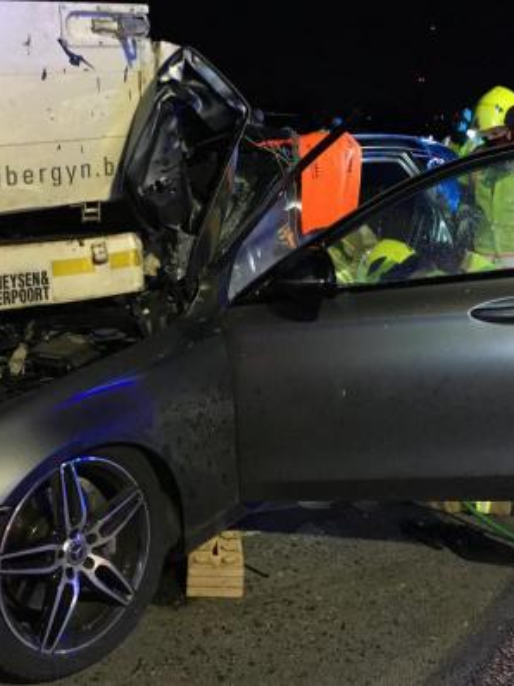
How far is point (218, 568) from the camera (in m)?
3.205
